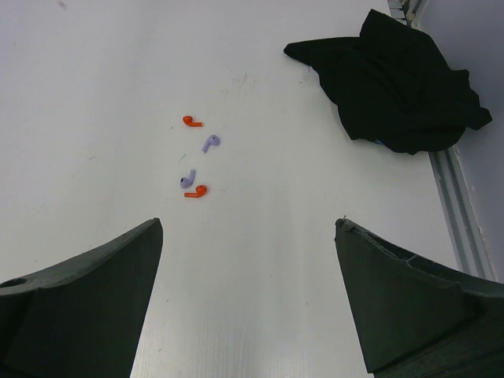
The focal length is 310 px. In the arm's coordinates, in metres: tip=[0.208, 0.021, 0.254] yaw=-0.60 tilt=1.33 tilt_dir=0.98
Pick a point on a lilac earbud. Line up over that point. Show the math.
Lilac earbud: pixel (214, 141)
Going straight down, the gripper lands at: (255, 291)
Gap right in the image ≈ -0.059 m
Gap up in the image ≈ 0.213 m
Image right, in the arm's axes = (cos(yaw), sin(yaw)) = (cos(-0.60), sin(-0.60)) = (0.825, -0.565)
Image up, in the arm's axes = (-sin(yaw), cos(yaw)) = (0.565, 0.825)
Move = gap right · image right + gap up · image up = -0.059 · (0.825, -0.565) + 0.213 · (0.565, 0.825) = (0.072, 0.209) m
Goal = tip + move = (0.208, 0.021) + (0.072, 0.209) = (0.280, 0.230) m
Length of the move = √(0.072² + 0.209²) = 0.221 m
Lined up already (within 0.02 m)? 0.221 ≥ 0.02, so no
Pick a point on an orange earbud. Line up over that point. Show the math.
Orange earbud: pixel (201, 189)
Going straight down, the gripper lands at: (255, 291)
Gap right in the image ≈ -0.073 m
Gap up in the image ≈ 0.134 m
Image right, in the arm's axes = (cos(yaw), sin(yaw)) = (cos(-0.60), sin(-0.60)) = (0.825, -0.565)
Image up, in the arm's axes = (-sin(yaw), cos(yaw)) = (0.565, 0.825)
Move = gap right · image right + gap up · image up = -0.073 · (0.825, -0.565) + 0.134 · (0.565, 0.825) = (0.015, 0.152) m
Goal = tip + move = (0.208, 0.021) + (0.015, 0.152) = (0.223, 0.173) m
Length of the move = √(0.015² + 0.152²) = 0.153 m
Lined up already (within 0.02 m)? 0.153 ≥ 0.02, so no
